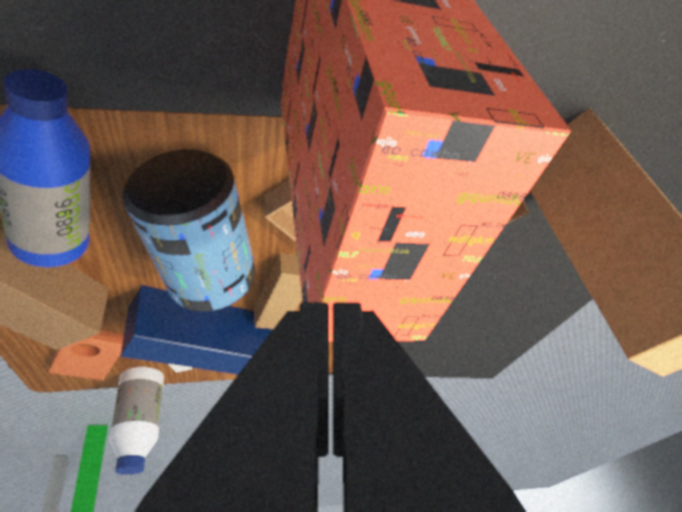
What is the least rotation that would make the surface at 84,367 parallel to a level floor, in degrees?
About 0°.
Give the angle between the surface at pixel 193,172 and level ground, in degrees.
About 90°.
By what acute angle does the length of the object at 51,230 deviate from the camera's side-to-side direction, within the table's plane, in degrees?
About 68°.
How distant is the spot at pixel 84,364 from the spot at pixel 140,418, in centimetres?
About 9 cm.
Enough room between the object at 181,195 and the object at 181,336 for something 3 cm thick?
Yes.
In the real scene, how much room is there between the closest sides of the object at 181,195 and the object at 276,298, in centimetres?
About 3 cm.
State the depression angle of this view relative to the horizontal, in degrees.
About 39°.
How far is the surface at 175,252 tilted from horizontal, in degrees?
About 12°.
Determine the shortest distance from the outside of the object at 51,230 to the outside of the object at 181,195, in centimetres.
About 2 cm.
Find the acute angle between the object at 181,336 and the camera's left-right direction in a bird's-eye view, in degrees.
About 35°.
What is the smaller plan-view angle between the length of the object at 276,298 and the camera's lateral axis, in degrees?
About 67°.
